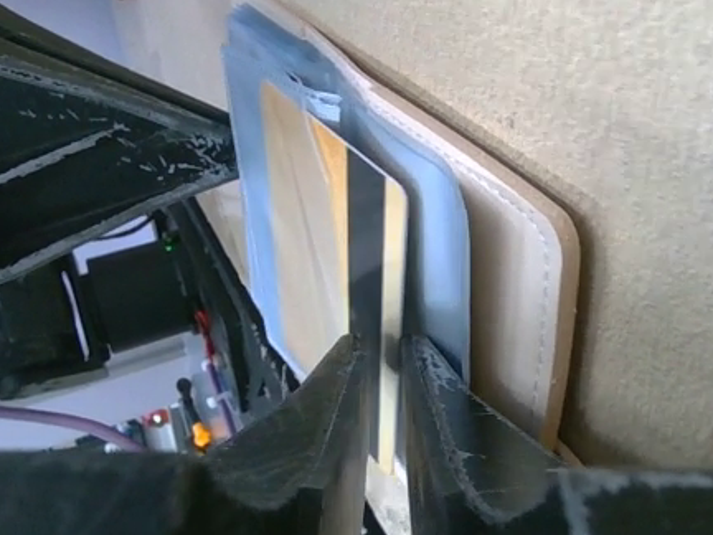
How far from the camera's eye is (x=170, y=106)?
0.185m

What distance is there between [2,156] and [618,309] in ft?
0.506

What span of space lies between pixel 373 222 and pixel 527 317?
0.043 metres

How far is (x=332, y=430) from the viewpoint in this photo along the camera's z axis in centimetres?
9.1

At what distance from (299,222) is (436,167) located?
66 millimetres

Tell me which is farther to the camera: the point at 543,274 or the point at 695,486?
the point at 543,274

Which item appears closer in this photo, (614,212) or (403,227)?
(614,212)

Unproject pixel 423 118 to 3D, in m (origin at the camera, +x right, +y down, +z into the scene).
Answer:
(0.011, -0.025, 0.119)

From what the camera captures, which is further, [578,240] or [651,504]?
[578,240]

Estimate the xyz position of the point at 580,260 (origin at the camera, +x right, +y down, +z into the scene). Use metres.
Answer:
(0.030, -0.001, 0.095)

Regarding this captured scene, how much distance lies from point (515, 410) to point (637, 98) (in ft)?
0.191

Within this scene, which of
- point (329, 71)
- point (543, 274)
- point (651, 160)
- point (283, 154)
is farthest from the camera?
point (283, 154)

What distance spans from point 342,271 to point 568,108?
8.1 centimetres

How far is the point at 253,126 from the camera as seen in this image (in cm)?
18.1

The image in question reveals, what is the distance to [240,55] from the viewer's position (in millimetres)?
181

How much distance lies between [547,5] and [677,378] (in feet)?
0.157

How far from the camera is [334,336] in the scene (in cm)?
17.8

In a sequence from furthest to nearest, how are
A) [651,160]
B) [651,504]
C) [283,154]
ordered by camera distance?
[283,154], [651,160], [651,504]

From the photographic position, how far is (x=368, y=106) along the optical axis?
136 mm

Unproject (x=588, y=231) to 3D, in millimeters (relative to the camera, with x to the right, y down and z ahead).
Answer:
(30, -5, 92)

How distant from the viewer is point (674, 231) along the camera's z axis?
77mm

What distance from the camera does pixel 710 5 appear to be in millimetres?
64

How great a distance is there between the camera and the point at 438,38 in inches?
4.43
